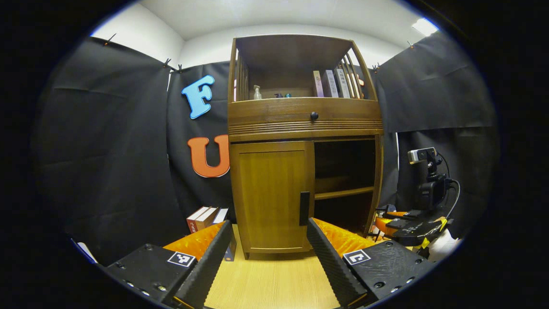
depth of the surface at 229,41: 96.7 cm
the surface at 297,167 depth estimate: 48.2 cm
the surface at 370,151 depth (from camera): 54.8 cm
farther one between the surface at 184,172 and the surface at 226,266: The surface at 184,172
straight-line distance the surface at 184,172 to the surface at 370,151: 108.3 cm
the surface at 274,184 distance from viewpoint: 48.7 cm
the surface at 358,51 range from camera: 46.5 cm
the surface at 297,167 to the surface at 274,184 dist: 10.1 cm
